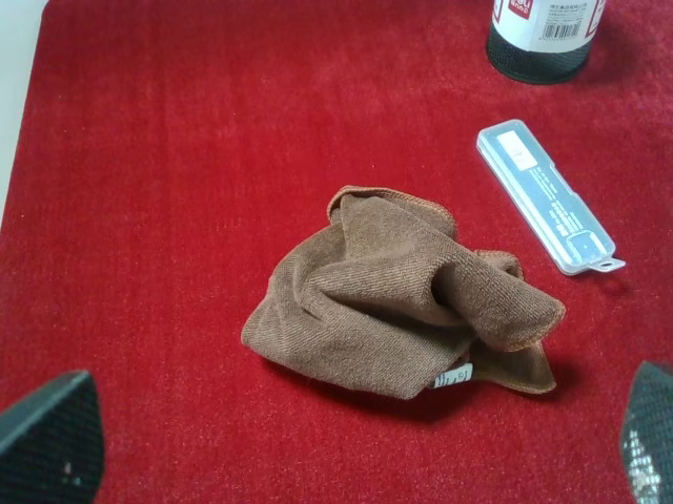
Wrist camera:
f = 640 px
camera distance: the spot at x=424, y=19 less than the spot at x=623, y=476? (yes/no)
no
Depth of the spot at x=563, y=291 from the viewer? Reply in plain English.
The depth is 41.9 centimeters.
How far is the spot at x=403, y=222 from where the picture was taken? Reply in plain English.
It's about 34.7 centimeters away.
What's the 3D distance the spot at x=590, y=162 to the spot at x=424, y=19? Reply in plain English.
They're about 21.4 centimeters apart.
How far does the camera sit from the spot at x=590, y=162? Reply in plain English.
Roughly 47.7 centimeters.
